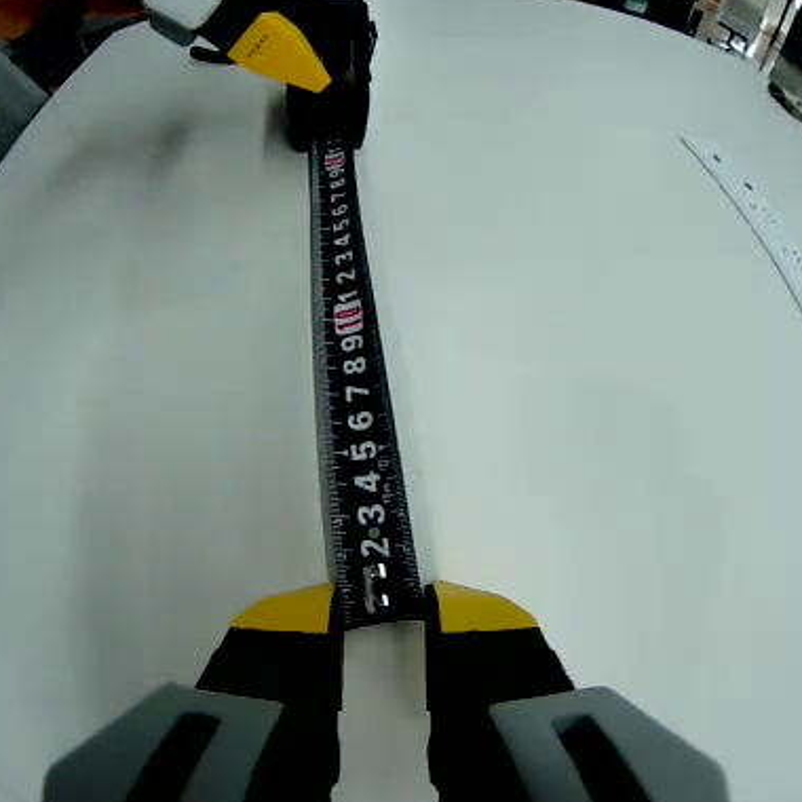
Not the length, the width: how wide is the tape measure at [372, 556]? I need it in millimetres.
around 24 mm
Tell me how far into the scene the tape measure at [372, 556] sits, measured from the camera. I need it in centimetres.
around 12.0 cm
